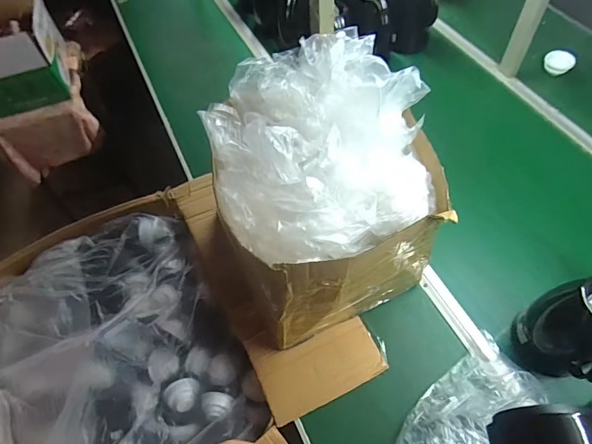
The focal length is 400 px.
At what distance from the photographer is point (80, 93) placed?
1.356 metres

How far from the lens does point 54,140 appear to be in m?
1.344

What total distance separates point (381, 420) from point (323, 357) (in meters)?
0.138

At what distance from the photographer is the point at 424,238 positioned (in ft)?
2.104

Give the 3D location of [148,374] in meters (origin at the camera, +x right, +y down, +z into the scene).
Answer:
(-0.284, 0.294, 0.776)

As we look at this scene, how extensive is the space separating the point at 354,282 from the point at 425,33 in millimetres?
865

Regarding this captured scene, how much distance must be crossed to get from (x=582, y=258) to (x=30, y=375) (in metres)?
1.103

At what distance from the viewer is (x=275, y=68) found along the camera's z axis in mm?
669

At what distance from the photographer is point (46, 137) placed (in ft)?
4.350

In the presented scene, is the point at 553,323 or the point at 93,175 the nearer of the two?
the point at 553,323

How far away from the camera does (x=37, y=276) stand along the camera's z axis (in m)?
0.862

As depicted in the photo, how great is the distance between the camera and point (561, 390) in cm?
68.0

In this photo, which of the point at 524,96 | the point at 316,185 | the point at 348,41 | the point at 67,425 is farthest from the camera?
the point at 524,96

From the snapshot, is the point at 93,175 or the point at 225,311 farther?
the point at 93,175

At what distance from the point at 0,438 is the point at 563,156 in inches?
48.85

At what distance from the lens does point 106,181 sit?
1.661 m

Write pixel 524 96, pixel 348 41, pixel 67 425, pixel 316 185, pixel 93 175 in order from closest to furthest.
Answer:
pixel 316 185
pixel 348 41
pixel 67 425
pixel 524 96
pixel 93 175

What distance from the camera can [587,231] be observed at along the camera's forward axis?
81.4 cm

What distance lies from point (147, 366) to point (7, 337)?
300 millimetres

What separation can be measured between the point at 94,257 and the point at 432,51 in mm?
1034

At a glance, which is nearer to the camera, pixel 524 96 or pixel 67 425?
pixel 67 425

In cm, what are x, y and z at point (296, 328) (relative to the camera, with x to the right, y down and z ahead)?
(0.0, 17.4, 66.0)

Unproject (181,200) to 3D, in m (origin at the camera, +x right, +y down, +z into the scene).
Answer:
(-0.255, -0.047, 0.900)
